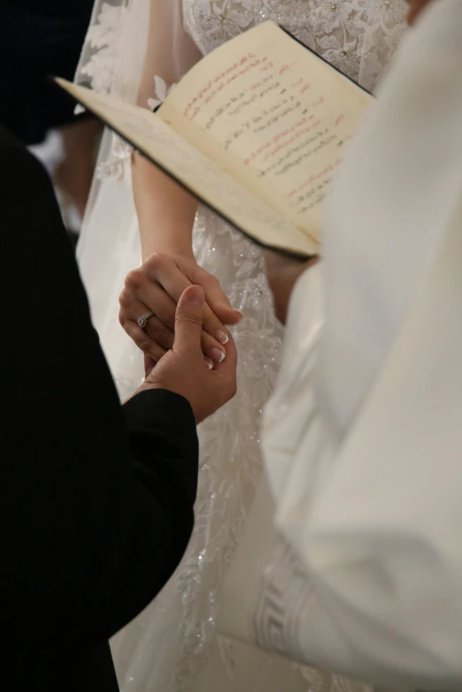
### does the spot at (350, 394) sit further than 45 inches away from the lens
no

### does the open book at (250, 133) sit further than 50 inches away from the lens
no

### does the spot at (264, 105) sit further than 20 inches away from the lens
yes

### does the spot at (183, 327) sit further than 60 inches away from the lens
no

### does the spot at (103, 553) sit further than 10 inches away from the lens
yes

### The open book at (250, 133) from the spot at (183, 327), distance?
roughly 18.4 centimeters

